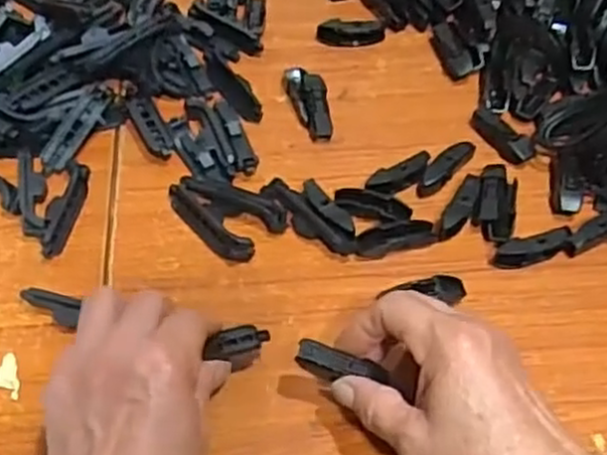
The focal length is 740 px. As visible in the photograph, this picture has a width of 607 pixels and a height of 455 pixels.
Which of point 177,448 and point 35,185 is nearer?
point 177,448

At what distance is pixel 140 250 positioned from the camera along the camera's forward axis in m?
0.482

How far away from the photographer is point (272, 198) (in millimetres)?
492

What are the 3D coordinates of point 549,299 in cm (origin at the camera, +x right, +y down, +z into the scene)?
(15.2, 4.5, 46.1)

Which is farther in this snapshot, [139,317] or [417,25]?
[417,25]

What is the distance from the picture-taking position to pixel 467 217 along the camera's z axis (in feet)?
1.587

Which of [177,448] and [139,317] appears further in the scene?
[139,317]

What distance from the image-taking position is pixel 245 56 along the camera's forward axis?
58.9 cm

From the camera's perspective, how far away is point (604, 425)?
411 millimetres

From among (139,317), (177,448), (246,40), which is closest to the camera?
(177,448)

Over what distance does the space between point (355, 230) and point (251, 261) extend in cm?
6.9

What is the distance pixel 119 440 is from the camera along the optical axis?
12.82 inches

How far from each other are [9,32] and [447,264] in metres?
0.366

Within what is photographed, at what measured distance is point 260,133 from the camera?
53.8cm

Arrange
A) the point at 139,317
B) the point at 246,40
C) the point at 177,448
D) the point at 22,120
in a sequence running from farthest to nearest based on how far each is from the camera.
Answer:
the point at 246,40
the point at 22,120
the point at 139,317
the point at 177,448

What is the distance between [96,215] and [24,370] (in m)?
0.117

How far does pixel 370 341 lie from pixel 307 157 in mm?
182

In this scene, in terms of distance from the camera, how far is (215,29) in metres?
0.583

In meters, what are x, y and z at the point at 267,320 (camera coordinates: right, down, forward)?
(-0.022, 0.057, 0.449)

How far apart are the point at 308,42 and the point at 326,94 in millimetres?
70

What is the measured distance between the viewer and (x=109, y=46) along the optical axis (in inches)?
21.76

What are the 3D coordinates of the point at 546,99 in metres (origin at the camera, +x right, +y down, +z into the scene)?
(0.176, -0.091, 0.557)

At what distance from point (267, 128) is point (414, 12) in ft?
0.524
